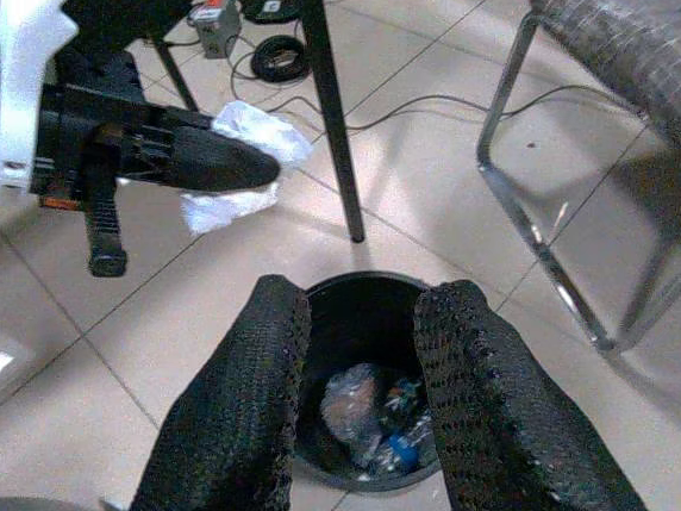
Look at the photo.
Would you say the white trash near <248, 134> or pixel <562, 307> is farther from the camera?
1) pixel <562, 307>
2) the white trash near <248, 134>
1)
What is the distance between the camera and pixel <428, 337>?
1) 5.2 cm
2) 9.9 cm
2)
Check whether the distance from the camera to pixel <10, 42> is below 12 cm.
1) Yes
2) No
2)
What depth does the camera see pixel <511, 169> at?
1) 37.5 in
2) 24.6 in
1)
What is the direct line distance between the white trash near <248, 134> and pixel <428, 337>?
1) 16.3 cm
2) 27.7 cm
1)
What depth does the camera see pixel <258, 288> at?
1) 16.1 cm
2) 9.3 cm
2)
